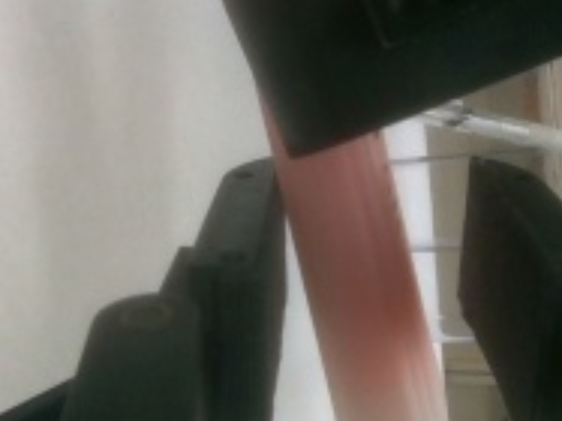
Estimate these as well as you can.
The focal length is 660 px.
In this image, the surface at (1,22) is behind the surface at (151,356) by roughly 7.8 centimetres.
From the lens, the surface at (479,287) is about 8.5 centimetres away.
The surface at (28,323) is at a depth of 14.5 centimetres.
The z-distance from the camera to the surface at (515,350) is 7.5 centimetres.
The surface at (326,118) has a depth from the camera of 6.2 centimetres.
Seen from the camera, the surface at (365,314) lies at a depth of 7.8 centimetres.
